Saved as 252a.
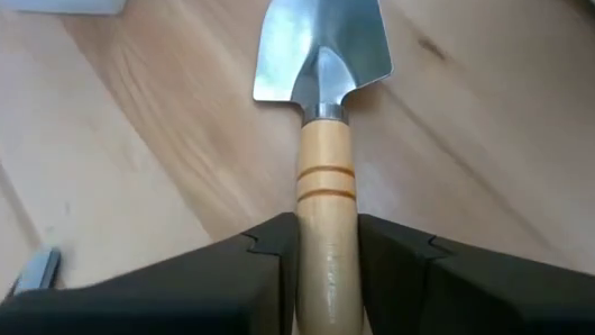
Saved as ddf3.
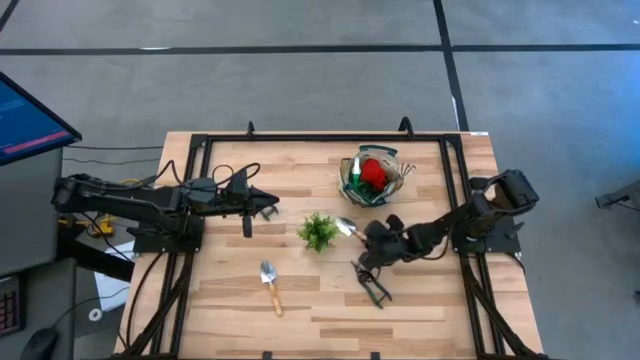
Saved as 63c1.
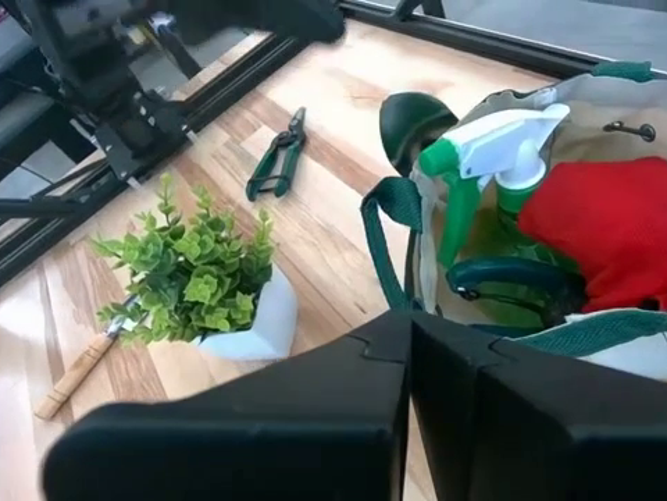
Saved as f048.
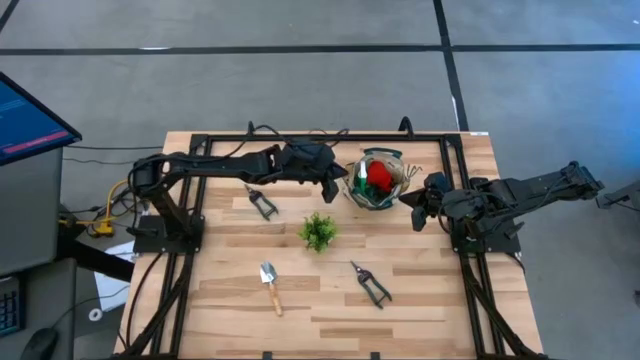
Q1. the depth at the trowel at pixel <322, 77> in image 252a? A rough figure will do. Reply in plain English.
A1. About 12 centimeters from the camera.

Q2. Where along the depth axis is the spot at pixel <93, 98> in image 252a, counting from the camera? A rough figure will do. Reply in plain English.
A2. It's 13 centimeters away.

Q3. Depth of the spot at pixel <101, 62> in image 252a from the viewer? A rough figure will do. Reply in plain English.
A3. Estimated at 13 centimeters.

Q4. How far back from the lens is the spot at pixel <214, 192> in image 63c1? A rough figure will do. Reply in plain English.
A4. I'd say 58 centimeters.

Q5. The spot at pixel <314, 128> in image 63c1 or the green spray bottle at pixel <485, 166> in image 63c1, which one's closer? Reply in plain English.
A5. That's the green spray bottle at pixel <485, 166> in image 63c1.

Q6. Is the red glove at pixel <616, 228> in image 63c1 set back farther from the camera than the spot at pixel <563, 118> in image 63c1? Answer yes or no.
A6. No.

